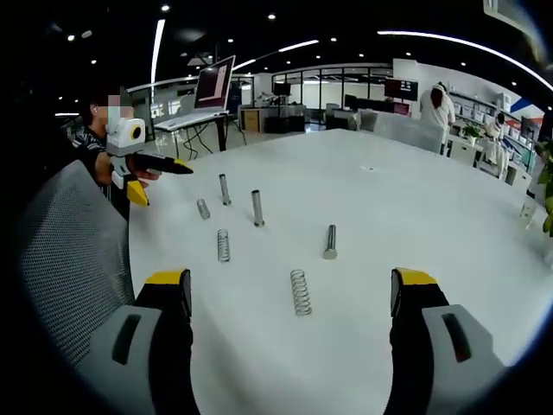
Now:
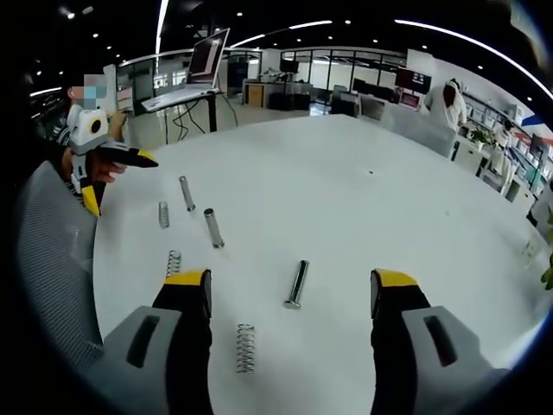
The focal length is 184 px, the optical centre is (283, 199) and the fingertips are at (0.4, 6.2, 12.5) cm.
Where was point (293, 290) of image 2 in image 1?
[328, 244]
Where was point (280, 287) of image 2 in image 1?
[317, 245]
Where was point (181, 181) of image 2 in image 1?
[220, 178]
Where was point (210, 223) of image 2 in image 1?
[255, 202]
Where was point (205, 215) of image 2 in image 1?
[252, 195]
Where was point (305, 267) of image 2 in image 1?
[333, 229]
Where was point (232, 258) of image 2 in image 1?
[272, 232]
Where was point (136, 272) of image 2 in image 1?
[185, 253]
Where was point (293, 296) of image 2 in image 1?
[329, 245]
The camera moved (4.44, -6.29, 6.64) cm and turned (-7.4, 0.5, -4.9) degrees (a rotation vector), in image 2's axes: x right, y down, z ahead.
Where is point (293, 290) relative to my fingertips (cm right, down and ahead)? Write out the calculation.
Same point in image 1: (328, 244)
Lens distortion: too large to triangulate
Estimated depth ≈ 17.8 cm
Right of the camera ≈ 1.0 cm
Down from the camera ≈ 9.7 cm
From the fingertips = (right, down, depth) − fingertips = (1.0, 9.7, 17.8) − (0.4, 6.2, 12.5) = (0.6, 3.5, 5.3) cm
Would the fingertips close on that exact spot? no
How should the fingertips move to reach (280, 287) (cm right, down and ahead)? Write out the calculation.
Same point in image 1: (317, 245)
Lens distortion: too large to triangulate
Estimated depth ≈ 18.8 cm
Right of the camera ≈ -0.4 cm
Down from the camera ≈ 9.8 cm
From the fingertips = (right, down, depth) − fingertips = (-0.4, 9.8, 18.8) − (0.4, 6.2, 12.5) = (-0.8, 3.6, 6.3) cm
Would the fingertips close on that exact spot? no
